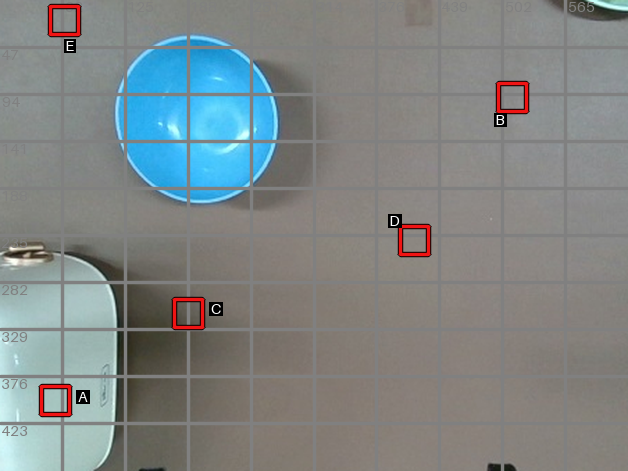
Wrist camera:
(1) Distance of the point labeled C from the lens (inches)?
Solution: around 21.4 inches
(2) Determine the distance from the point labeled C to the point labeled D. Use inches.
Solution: around 9.2 inches
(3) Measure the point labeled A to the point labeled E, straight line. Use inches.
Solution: around 13.1 inches
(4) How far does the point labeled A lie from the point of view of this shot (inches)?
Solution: around 17.4 inches
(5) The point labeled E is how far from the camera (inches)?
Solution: around 20.3 inches
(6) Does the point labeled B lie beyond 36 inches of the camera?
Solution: nope
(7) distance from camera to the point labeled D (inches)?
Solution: around 20.2 inches
